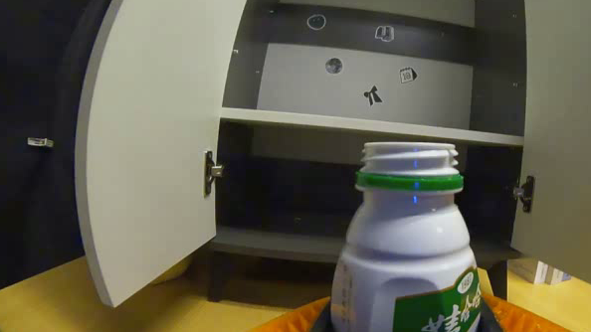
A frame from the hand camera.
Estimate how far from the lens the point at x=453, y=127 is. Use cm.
67.9 cm or so.

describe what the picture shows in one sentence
A wrist-camera view shows a capless white bottle with a green label up close, with a cabinet behind it whose doors are open and whose back panel has a few small stickers.

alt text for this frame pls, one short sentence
A white plastic bottle with a green ring held in front of an open, empty-looking cabinet.

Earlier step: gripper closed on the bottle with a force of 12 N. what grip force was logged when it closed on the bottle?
It was logged as 12 N.

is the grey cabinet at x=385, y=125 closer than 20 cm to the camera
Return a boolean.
False

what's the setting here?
Indoors, facing an open cabinet

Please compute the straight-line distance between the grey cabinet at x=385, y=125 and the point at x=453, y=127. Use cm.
Estimated: 36.8 cm.

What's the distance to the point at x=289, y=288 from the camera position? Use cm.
Roughly 55.7 cm.

